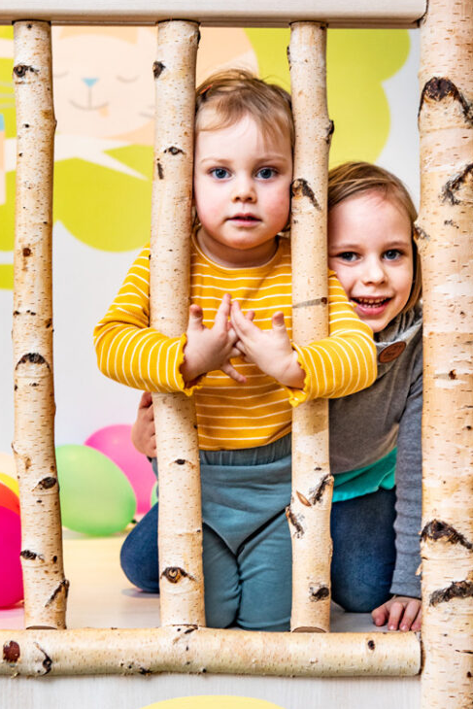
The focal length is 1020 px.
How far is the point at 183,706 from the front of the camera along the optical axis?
1103 millimetres

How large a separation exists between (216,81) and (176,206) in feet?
0.77

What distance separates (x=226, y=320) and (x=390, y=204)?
0.34m

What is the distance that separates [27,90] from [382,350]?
0.54 metres

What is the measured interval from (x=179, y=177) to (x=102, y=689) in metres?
0.56

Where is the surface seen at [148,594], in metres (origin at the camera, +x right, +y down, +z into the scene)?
(-0.12, 0.33, 1.39)

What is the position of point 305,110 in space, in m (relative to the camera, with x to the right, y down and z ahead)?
(0.07, -0.26, 1.09)

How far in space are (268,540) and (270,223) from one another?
1.27ft

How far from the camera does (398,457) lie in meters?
1.35

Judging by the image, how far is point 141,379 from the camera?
1.07 metres

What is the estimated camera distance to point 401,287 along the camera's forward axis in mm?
1319

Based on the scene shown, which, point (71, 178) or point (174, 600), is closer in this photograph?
point (174, 600)

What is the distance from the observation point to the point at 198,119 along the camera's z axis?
116 centimetres

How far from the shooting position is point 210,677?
110 centimetres

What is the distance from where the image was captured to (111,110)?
2660 mm

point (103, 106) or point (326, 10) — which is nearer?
point (326, 10)

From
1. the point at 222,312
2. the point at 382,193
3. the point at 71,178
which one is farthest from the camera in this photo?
the point at 71,178

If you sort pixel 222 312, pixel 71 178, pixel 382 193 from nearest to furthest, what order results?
pixel 222 312, pixel 382 193, pixel 71 178

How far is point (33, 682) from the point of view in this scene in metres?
1.11

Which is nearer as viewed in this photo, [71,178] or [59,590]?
[59,590]

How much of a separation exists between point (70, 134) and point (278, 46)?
1.88 ft

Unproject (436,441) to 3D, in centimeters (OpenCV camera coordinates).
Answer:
(21, 9, 108)

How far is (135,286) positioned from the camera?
1158 millimetres
